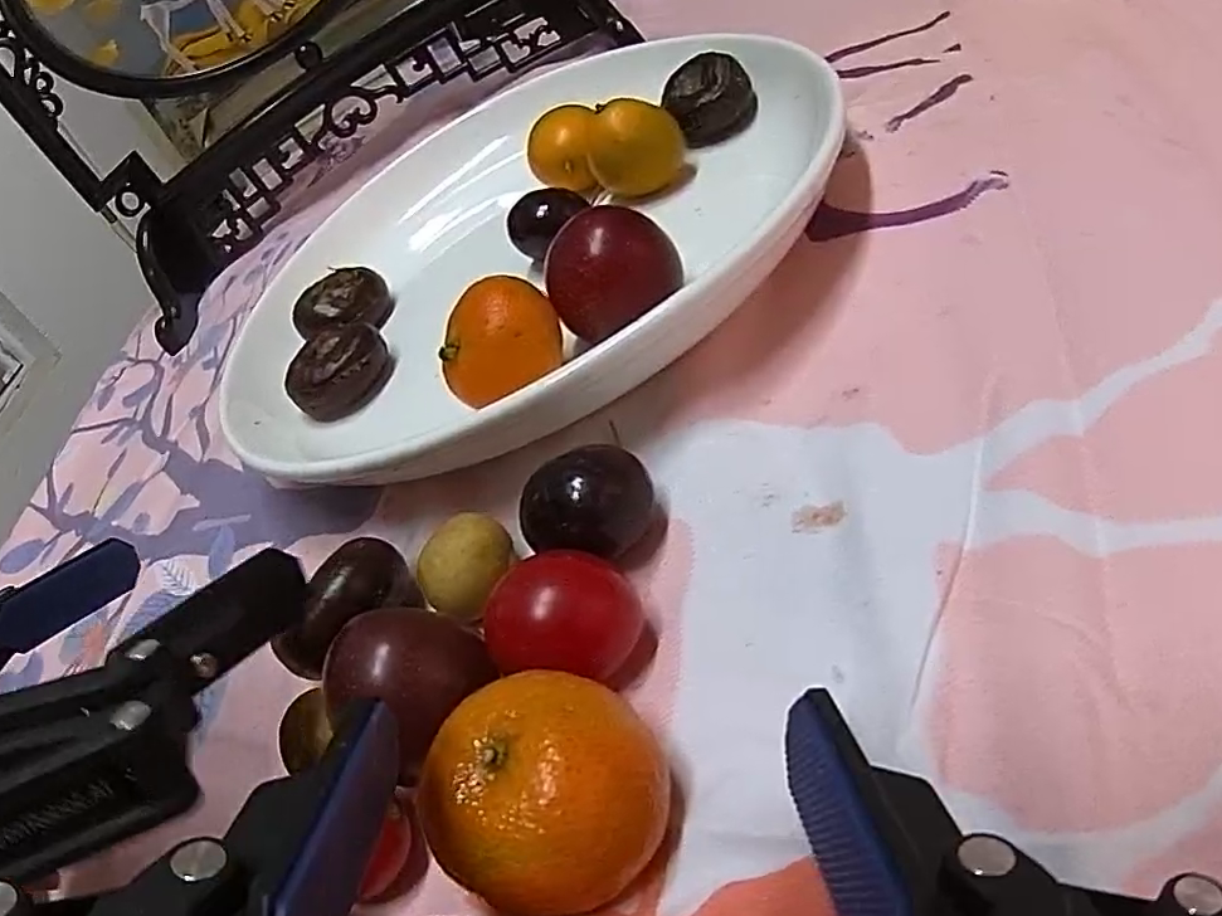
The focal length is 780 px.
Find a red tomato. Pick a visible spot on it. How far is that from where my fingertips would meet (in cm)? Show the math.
Where the fingertips would meet: pixel (604, 723), depth ≈ 12.9 cm
Red tomato: pixel (564, 618), depth ≈ 14.9 cm
Ahead = object depth − fingertip depth = 14.9 − 12.9 = 2.0 cm
Right of the fingertips ≈ -0.8 cm
Down from the fingertips ≈ -1.5 cm
Distance = √(ahead² + right² + down²) = √(2.0² + (-0.8)² + (-1.5)²) = 2.6 cm
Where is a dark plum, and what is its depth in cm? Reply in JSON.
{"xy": [588, 505], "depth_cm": 16.7}
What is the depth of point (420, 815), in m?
0.130
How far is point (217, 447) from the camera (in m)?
0.336
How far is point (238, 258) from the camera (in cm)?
53.4
